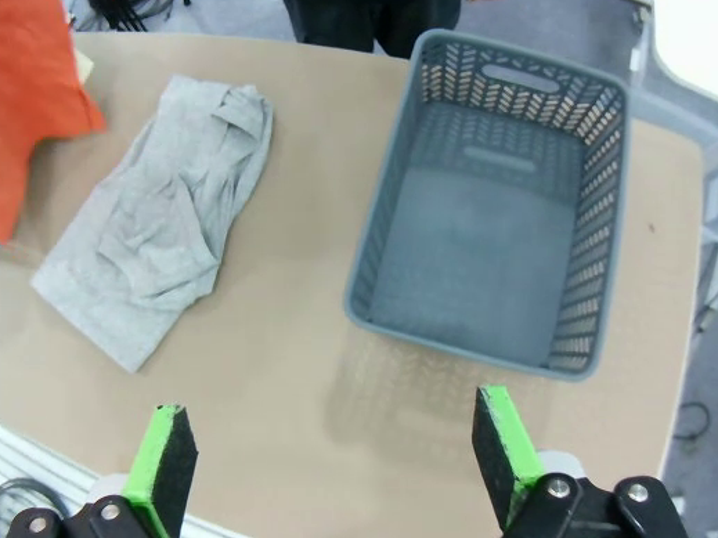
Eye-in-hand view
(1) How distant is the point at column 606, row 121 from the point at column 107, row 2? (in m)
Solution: My estimate is 1.810 meters.
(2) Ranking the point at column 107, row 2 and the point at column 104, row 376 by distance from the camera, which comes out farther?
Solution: The point at column 107, row 2 is deeper.
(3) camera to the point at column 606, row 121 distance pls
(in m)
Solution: I'd estimate 0.476 meters.
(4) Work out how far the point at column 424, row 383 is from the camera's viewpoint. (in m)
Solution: It's roughly 0.514 meters from the lens.
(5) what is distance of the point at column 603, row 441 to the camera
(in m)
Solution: Around 0.481 meters.
